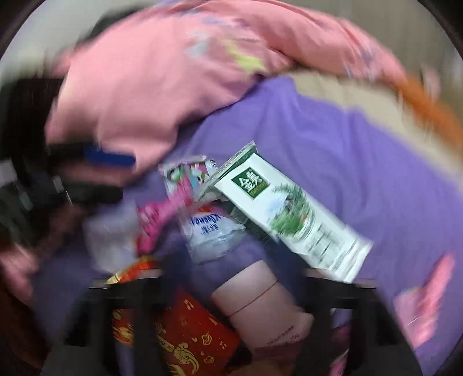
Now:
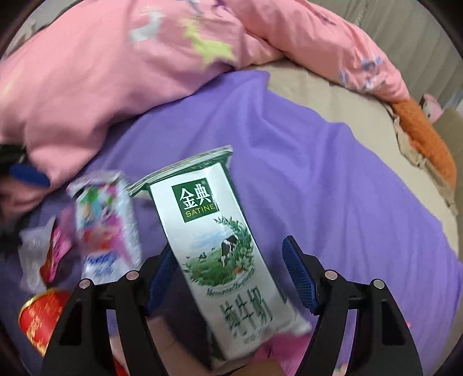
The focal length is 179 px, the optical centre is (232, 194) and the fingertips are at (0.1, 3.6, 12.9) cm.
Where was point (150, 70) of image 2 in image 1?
[207, 81]
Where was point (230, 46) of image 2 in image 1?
[260, 60]
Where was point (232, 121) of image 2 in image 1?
[281, 116]
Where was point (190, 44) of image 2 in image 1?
[233, 59]
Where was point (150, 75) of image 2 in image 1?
[209, 85]
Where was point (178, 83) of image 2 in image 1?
[229, 91]
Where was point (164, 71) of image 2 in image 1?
[217, 82]
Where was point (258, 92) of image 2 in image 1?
[291, 94]
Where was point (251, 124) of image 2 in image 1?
[296, 117]
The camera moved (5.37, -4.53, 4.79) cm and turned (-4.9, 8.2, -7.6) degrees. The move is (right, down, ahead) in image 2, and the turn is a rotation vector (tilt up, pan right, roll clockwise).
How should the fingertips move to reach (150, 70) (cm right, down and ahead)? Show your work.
In image 1: (207, 81)
Lens distortion: too large to triangulate
Estimated depth ≈ 15.3 cm
Right of the camera ≈ -9.4 cm
Down from the camera ≈ -14.3 cm
Offset = (right, down, depth) − fingertips = (-9.4, -14.3, 15.3) − (0.1, 3.6, 12.9) = (-9.5, -17.9, 2.4) cm
Between the fingers? no
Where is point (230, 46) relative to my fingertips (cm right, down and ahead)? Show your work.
In image 1: (260, 60)
Lens distortion: too large to triangulate
Estimated depth ≈ 19.8 cm
Right of the camera ≈ -0.3 cm
Down from the camera ≈ -21.8 cm
Offset = (right, down, depth) − fingertips = (-0.3, -21.8, 19.8) − (0.1, 3.6, 12.9) = (-0.4, -25.4, 6.9) cm
Between the fingers? no
